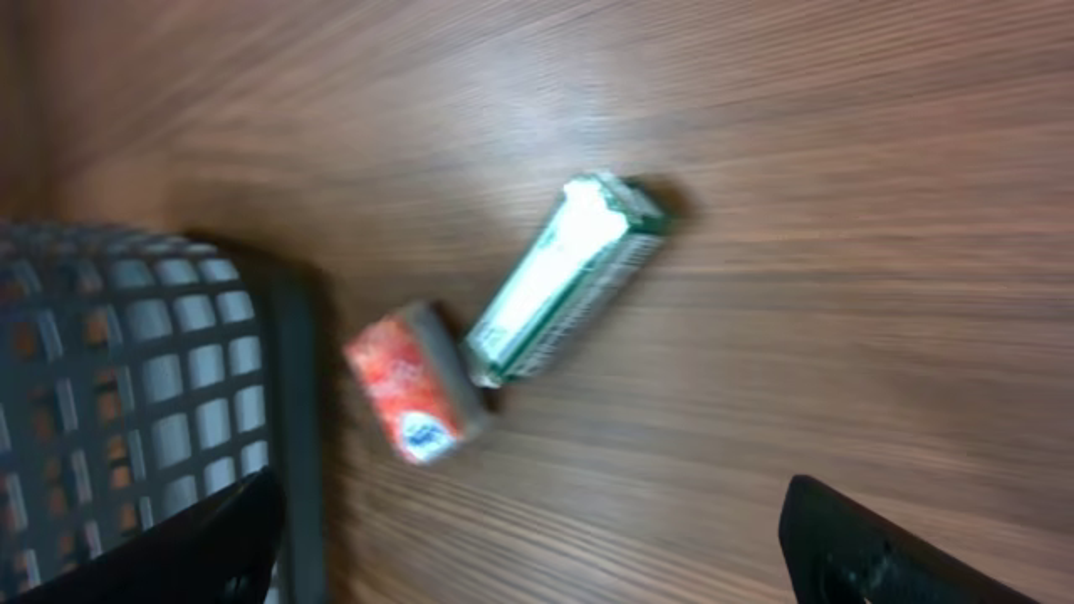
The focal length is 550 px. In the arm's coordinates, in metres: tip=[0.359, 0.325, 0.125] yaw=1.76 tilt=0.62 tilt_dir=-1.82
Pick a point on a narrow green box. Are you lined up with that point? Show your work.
Narrow green box: at (601, 235)
Where the gripper would land, going straight down: (730, 338)
Gap right in the image ≈ -0.040 m
Gap up in the image ≈ 0.038 m
Image right, in the arm's axes = (cos(yaw), sin(yaw)) = (cos(1.76), sin(1.76)) = (-0.188, 0.982)
Image up, in the arm's axes = (-sin(yaw), cos(yaw)) = (-0.982, -0.188)
Move = gap right · image right + gap up · image up = -0.040 · (-0.188, 0.982) + 0.038 · (-0.982, -0.188) = (-0.030, -0.046) m
Goal = tip + move = (0.359, 0.325) + (-0.030, -0.046) = (0.329, 0.279) m
Distance to move = √((-0.030)² + (-0.046)²) = 0.055 m
Lined up (within 0.02 m)? 0.055 ≥ 0.02, so no
